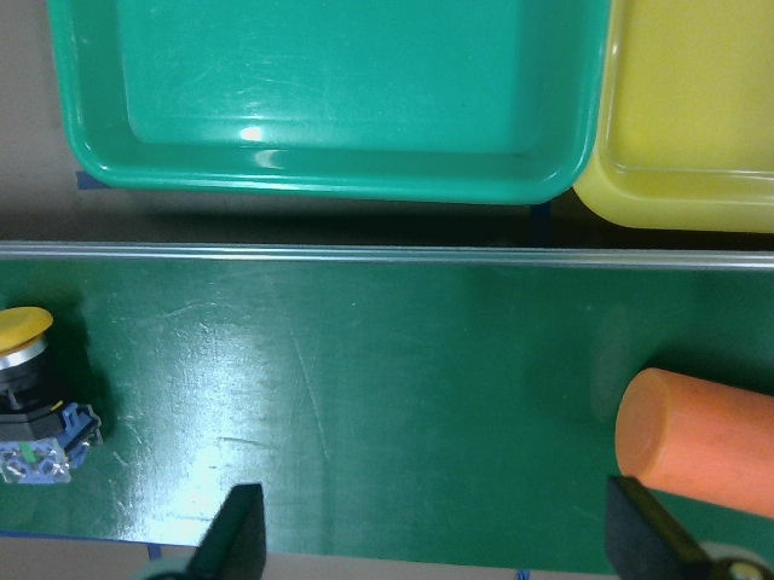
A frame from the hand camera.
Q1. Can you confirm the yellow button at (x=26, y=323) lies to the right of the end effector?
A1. no

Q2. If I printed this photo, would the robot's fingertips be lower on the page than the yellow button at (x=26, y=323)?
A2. yes

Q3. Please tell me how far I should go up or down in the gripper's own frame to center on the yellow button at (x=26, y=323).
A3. up: 34 millimetres

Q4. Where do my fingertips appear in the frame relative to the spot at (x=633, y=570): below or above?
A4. above

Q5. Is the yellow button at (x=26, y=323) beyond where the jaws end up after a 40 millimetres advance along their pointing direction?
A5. yes

